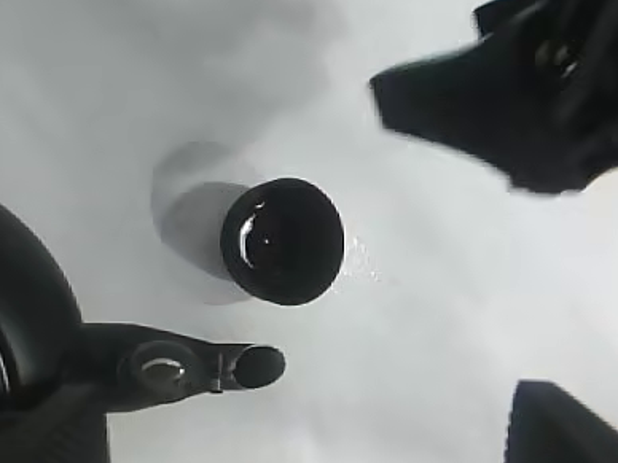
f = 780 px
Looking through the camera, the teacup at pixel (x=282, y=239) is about 33.6 cm away.
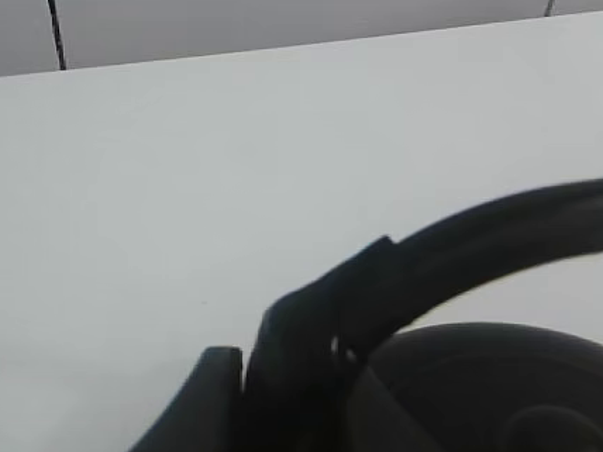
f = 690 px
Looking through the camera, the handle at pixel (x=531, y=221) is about 9.1 cm away.
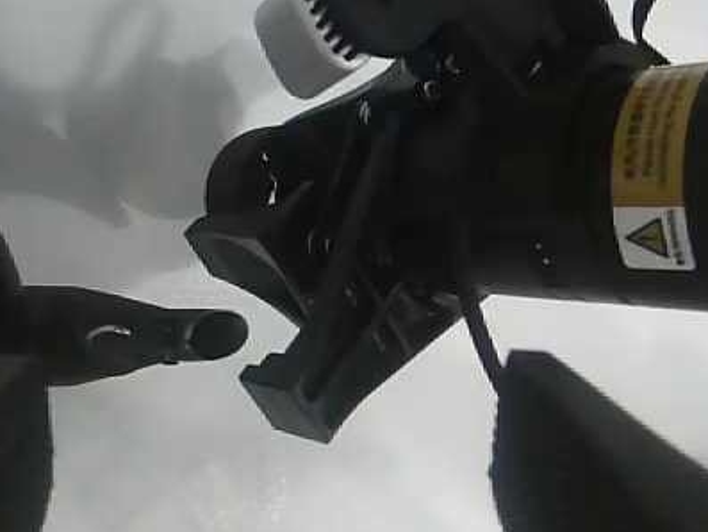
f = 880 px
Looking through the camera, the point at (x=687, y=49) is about 48.8 cm away.
